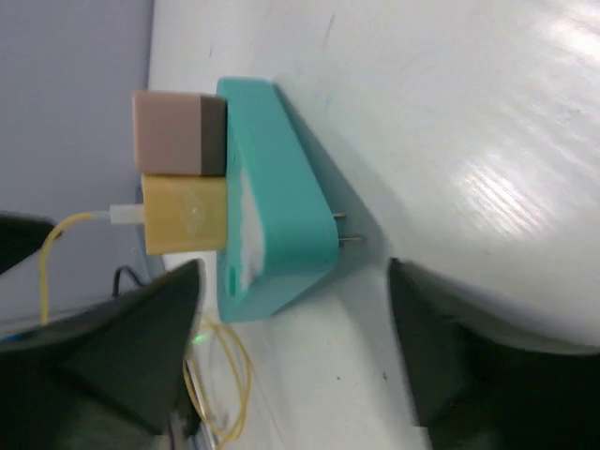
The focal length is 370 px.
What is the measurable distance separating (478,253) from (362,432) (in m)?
0.111

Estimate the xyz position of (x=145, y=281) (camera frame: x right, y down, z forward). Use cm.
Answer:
(-26.8, 9.7, 60.8)

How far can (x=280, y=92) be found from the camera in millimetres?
211

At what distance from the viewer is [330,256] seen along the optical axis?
0.463 feet

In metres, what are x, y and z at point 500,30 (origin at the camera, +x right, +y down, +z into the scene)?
(0.056, -0.056, 0.105)

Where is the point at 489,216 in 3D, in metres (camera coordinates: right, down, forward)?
(0.056, -0.002, 0.113)

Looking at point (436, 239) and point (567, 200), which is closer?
point (567, 200)

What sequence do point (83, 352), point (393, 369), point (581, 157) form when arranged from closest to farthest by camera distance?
point (83, 352) < point (581, 157) < point (393, 369)

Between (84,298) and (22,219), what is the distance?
58.9cm

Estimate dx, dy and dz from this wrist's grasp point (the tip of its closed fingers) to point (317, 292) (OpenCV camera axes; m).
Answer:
(0.010, 0.019, 0.047)

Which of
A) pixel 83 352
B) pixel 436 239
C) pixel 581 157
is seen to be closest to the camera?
pixel 83 352

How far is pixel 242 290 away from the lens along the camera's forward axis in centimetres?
16.6

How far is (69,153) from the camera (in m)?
0.536

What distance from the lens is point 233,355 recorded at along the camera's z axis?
30.9 cm

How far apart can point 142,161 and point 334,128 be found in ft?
0.312

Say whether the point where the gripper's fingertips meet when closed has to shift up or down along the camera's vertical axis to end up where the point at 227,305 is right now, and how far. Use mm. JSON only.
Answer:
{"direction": "down", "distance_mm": 27}

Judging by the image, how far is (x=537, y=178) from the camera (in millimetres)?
101

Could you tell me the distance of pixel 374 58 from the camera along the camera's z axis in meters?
0.148

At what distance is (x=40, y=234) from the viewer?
234mm

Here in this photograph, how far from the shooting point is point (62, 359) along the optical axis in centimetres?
6.5

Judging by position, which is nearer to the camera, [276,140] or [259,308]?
[276,140]

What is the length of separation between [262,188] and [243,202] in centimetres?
1.7

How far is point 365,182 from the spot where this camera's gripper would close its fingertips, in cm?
4.8

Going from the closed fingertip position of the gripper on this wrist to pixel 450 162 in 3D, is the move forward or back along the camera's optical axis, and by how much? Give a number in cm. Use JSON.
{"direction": "back", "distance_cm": 2.6}

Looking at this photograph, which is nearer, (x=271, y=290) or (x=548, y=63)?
(x=548, y=63)

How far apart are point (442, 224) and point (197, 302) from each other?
0.311 feet

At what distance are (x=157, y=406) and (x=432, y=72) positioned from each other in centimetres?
13.6
